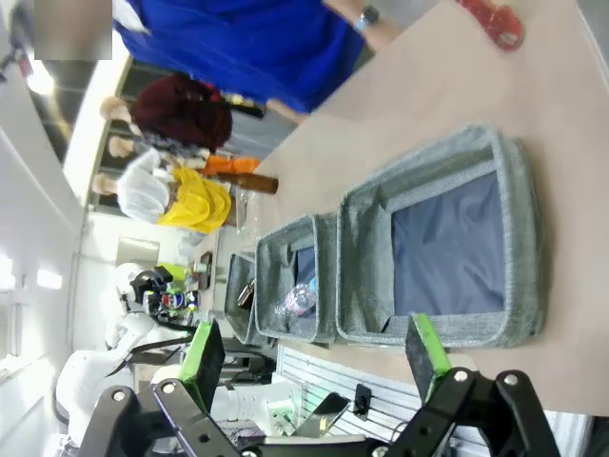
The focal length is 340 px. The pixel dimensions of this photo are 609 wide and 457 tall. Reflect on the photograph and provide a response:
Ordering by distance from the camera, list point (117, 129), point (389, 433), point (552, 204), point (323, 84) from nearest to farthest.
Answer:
point (552, 204) < point (389, 433) < point (323, 84) < point (117, 129)

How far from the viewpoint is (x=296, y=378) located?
3.407 feet

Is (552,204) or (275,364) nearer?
(552,204)

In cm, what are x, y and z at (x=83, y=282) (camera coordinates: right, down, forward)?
(-383.3, 82.5, 507.4)

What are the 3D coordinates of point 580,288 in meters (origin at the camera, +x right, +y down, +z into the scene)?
(0.267, 0.052, 0.256)

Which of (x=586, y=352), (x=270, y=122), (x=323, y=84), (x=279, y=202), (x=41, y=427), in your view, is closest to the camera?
(x=586, y=352)

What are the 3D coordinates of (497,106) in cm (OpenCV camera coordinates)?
(24.3, -16.2, 36.9)

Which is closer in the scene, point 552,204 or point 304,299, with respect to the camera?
point 552,204

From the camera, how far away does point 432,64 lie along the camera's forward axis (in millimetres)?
481

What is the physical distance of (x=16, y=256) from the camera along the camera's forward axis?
253.9 cm

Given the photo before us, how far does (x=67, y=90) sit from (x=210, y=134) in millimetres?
4457

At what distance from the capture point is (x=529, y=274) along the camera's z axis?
0.27 metres

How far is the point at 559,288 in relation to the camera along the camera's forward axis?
0.913 ft

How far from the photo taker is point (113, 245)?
17.938 feet

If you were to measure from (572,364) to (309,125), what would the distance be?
79.3cm

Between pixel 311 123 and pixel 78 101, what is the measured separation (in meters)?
5.80

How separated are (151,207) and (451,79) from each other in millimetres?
2498

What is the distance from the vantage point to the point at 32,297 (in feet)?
9.78

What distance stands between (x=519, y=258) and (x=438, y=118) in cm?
27.8

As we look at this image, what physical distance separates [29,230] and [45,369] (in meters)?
1.77

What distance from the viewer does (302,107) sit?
0.85 m

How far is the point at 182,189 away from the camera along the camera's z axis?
8.426 ft

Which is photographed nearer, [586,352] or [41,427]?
[586,352]
